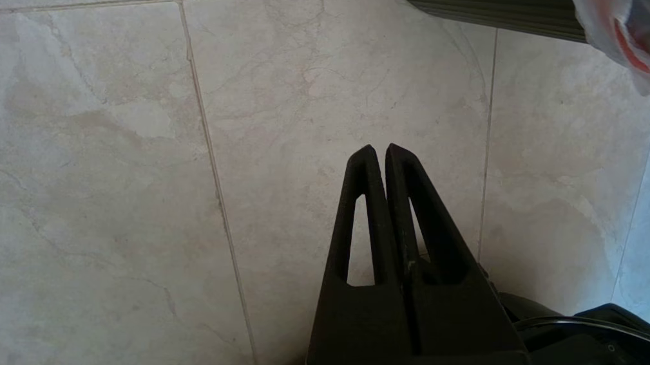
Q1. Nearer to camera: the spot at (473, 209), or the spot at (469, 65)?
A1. the spot at (469, 65)

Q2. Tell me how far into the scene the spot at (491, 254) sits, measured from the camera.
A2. about 55 cm

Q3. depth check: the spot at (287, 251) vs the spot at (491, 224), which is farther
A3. the spot at (491, 224)

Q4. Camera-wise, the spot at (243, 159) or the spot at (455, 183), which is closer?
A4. the spot at (243, 159)

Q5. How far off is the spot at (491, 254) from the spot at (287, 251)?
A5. about 28 cm

